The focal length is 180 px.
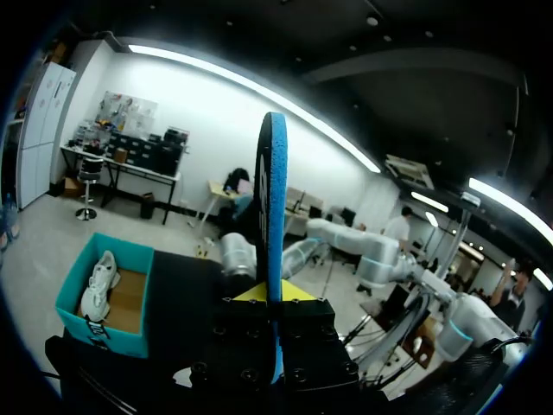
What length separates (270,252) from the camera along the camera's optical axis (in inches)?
3.28

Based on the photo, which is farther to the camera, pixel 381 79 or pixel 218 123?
pixel 218 123

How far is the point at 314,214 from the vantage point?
141.44 inches

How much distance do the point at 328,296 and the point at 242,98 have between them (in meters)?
3.461

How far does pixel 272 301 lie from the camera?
0.090 meters

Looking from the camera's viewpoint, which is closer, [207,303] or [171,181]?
[207,303]

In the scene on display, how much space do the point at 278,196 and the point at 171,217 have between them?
317.3 centimetres

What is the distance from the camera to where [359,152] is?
3527 mm

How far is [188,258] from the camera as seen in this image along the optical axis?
88.4 centimetres

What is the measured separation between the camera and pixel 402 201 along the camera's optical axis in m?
5.391

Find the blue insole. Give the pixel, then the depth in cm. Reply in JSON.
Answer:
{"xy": [275, 217], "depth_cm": 7.9}

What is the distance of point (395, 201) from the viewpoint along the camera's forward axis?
4.577m

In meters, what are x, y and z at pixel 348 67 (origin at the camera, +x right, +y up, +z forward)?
(0.858, 1.739, 1.549)

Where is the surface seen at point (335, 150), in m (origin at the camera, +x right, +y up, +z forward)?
(1.320, 1.378, 3.811)

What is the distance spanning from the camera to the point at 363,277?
527mm

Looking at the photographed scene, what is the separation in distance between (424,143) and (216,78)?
4066 mm

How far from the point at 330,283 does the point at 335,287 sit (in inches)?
5.02

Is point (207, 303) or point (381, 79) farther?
point (381, 79)
